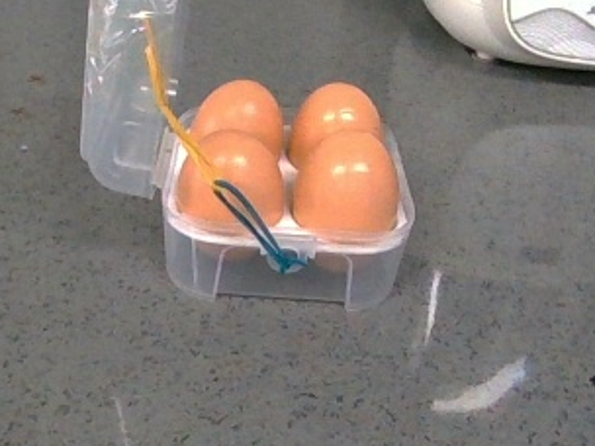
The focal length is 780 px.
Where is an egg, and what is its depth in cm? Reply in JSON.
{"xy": [241, 104], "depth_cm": 32.8}
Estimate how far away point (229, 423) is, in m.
0.26
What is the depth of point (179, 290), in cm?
31.5
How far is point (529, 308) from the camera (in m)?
0.32
